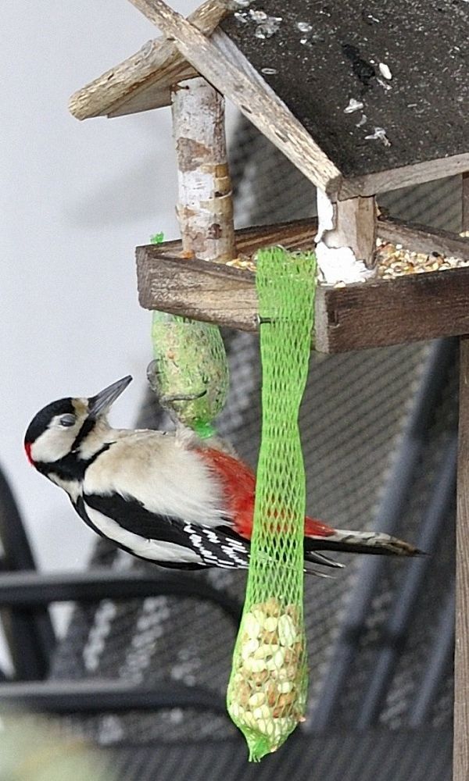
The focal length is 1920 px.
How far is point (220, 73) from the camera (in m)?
0.940
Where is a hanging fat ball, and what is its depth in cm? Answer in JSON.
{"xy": [187, 369], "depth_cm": 108.0}
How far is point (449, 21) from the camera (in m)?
0.969
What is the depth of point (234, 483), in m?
1.053
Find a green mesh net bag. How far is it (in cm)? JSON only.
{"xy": [278, 517], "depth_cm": 98.2}
